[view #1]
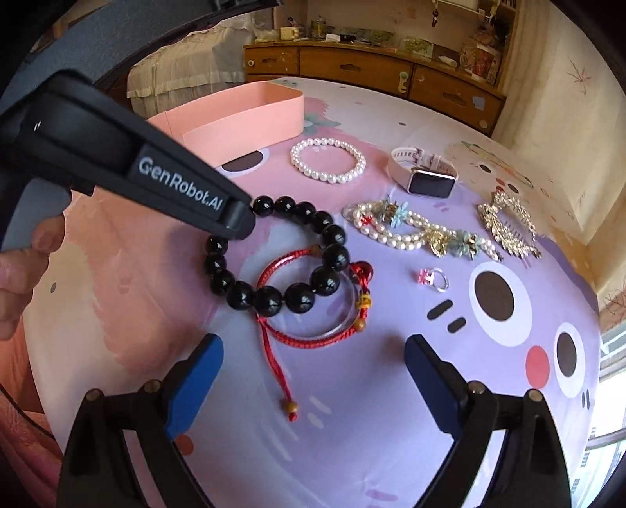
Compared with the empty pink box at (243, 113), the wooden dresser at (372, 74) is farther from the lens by 48.9cm.
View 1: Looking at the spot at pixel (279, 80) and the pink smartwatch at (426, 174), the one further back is the spot at pixel (279, 80).
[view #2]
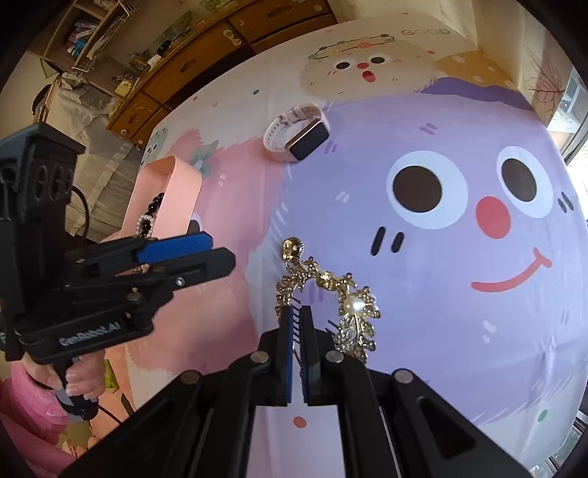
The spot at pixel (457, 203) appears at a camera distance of 13.2cm.
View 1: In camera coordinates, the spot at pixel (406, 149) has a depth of 19.8cm.
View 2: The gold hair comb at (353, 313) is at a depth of 12.5cm.
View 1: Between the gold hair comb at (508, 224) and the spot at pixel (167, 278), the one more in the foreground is the spot at pixel (167, 278).
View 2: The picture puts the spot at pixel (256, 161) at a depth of 22.5cm.
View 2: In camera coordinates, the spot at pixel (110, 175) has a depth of 96.7cm.
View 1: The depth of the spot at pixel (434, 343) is 11.8cm.
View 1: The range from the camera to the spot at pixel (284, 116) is 20.6cm.
